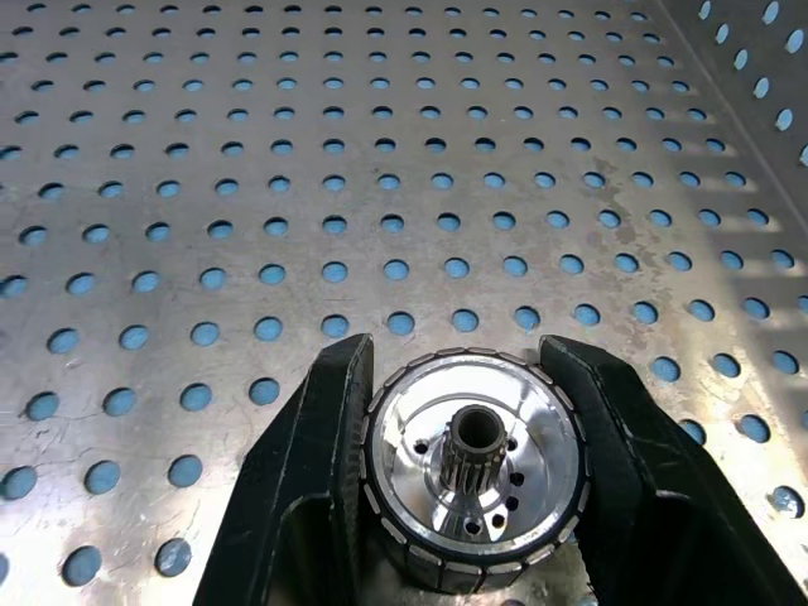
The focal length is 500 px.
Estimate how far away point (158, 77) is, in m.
0.17
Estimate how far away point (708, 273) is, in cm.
14.0
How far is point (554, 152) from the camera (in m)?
0.16
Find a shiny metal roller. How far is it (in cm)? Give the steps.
Position in the image: (472, 471)
Edge pixels: (365, 476), (583, 462)
Span in the image = √((583 − 365)² + (476 − 462)²) = 218 px
True span ≈ 3.4 cm
Distance = focal length × true span / span in the image = 500 × 3.4 / 218 = 7.8 cm
